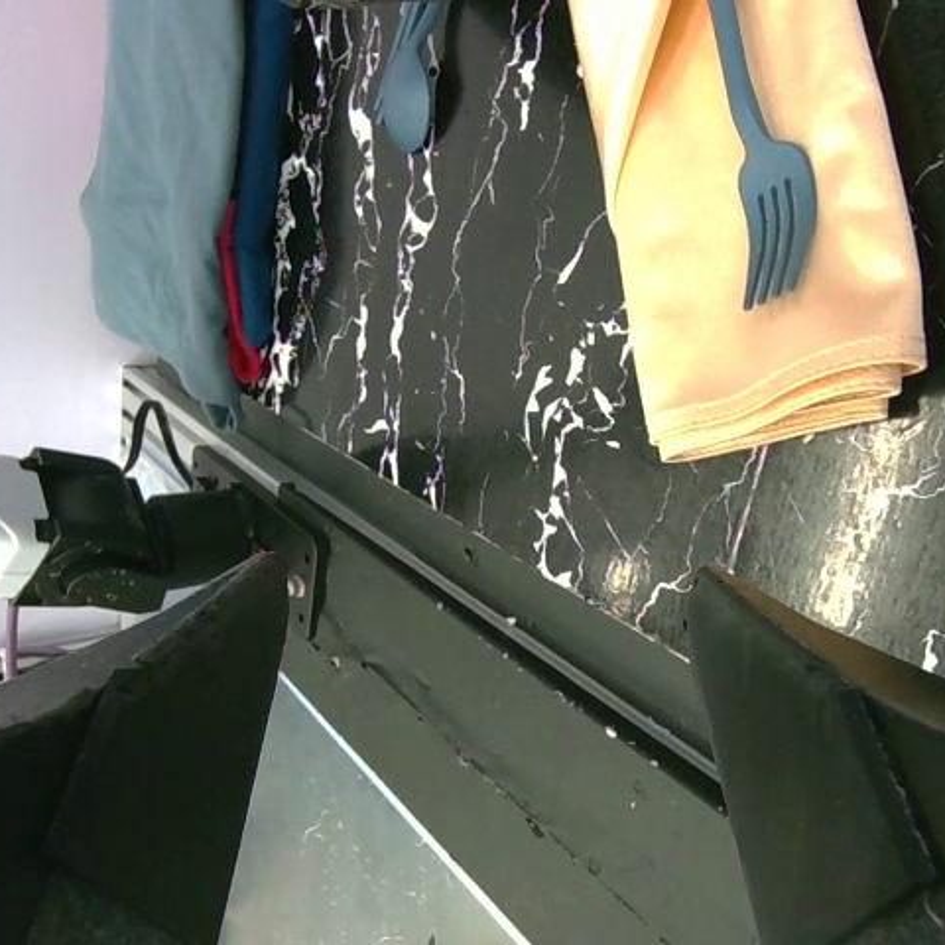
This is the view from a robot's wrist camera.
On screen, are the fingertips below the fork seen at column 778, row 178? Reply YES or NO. YES.
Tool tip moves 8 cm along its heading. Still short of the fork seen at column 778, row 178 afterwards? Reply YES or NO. YES
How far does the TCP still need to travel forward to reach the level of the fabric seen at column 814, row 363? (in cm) Estimated 7.1 cm.
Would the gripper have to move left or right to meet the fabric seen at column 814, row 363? Right, judging by the image.
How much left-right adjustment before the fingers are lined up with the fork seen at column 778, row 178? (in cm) Roughly 8.5 cm to the right for the fork seen at column 778, row 178.
